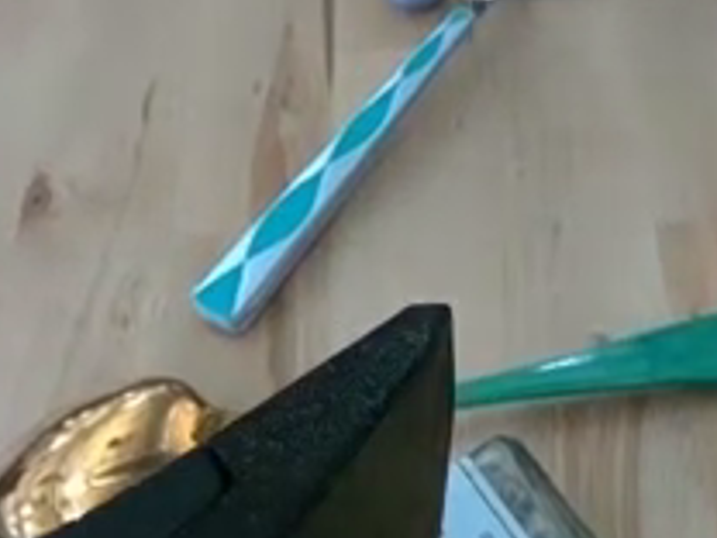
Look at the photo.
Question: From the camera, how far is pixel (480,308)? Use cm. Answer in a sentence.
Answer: Pixel (480,308) sits 29.1 centimetres from the camera.

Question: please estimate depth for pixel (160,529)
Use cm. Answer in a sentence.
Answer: The camera is separated from pixel (160,529) by 6.9 centimetres.

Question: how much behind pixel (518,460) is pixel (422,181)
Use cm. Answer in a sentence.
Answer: Pixel (422,181) sits deeper in the scene than pixel (518,460), by 9.4 centimetres.

